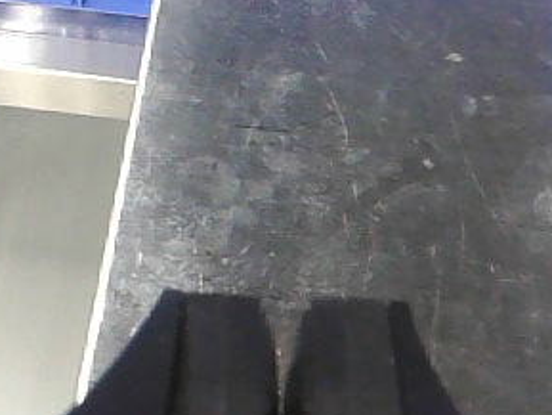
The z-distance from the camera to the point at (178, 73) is 28.1 centimeters.
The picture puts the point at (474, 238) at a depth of 26.1 centimeters.
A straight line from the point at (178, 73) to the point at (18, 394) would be 85.1 centimeters long.
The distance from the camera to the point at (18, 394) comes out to 105.5 centimeters.
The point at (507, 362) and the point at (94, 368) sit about 10.3 centimeters from each other.
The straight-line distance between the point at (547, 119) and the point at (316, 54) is 7.1 centimeters.
